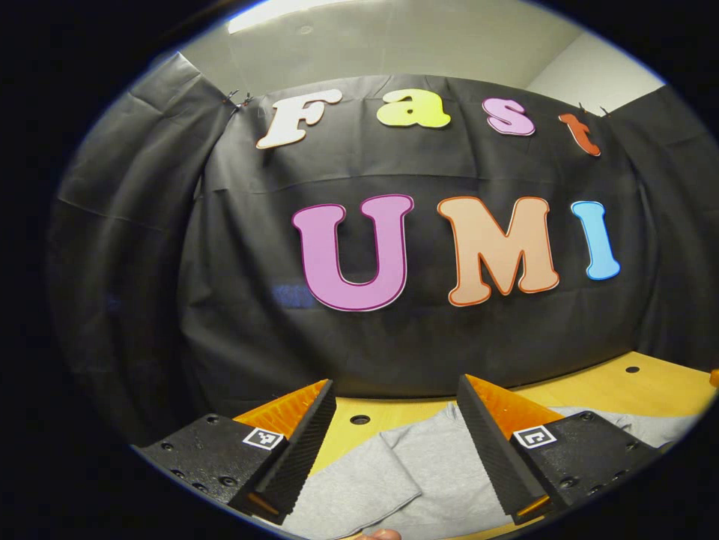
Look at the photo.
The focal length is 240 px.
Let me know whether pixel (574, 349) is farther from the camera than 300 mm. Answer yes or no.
yes
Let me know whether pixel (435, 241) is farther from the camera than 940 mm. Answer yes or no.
no
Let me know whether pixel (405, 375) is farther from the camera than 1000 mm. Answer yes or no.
no
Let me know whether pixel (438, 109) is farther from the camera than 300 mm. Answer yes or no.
yes
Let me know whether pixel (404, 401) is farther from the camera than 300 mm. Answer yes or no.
yes
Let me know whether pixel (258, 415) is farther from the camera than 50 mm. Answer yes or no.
yes
